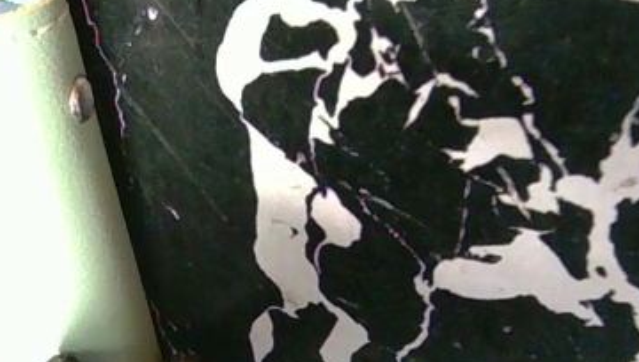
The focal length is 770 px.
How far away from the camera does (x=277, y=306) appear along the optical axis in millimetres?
120

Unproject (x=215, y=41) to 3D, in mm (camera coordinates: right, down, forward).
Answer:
(-13, -17, 99)

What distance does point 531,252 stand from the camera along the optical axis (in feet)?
0.298

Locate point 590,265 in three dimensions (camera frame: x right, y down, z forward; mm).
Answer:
(28, 9, 88)

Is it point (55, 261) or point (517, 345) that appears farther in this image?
point (55, 261)

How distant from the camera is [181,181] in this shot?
4.62 inches

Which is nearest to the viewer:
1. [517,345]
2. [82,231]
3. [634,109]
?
[634,109]

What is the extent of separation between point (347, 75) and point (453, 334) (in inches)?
1.45

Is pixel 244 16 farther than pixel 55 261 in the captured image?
No

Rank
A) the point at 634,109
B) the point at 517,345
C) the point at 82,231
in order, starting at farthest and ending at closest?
the point at 82,231, the point at 517,345, the point at 634,109

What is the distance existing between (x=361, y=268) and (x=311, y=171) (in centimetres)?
1.5

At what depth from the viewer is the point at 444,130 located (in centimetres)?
8.8

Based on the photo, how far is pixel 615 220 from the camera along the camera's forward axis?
83mm

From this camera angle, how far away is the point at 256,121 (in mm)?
102

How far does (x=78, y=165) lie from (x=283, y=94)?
1.45 inches

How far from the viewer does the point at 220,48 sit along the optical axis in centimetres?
9.9

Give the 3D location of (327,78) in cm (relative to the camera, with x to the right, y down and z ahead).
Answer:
(0.0, -1.2, 9.3)

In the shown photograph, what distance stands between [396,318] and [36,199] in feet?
0.191

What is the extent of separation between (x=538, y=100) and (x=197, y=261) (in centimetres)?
6.4

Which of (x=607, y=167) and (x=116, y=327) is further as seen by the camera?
(x=116, y=327)

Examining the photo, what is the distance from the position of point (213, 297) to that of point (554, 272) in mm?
58

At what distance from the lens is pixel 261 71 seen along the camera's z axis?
9.7 centimetres

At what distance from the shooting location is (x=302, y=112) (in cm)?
9.7
